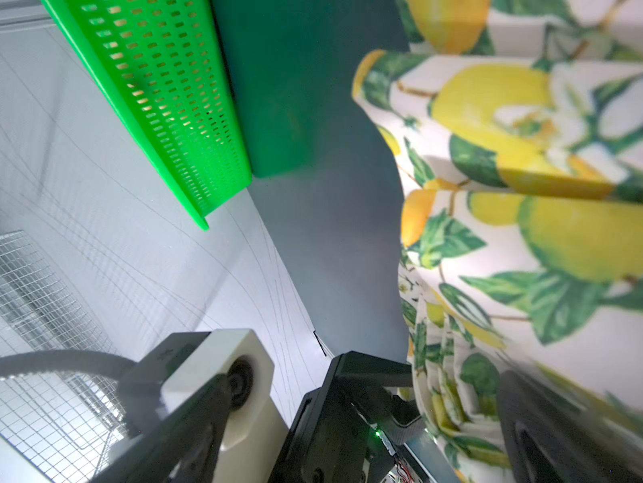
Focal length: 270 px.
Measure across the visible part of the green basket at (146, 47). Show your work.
Physical size ~ 10.1 cm
Edges: (120, 117), (220, 50)
Size in pixels = sqrt((220 - 120)**2 + (117 - 50)**2) = 120 px
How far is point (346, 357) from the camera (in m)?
0.18
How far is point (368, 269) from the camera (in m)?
0.21
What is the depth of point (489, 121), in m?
0.06
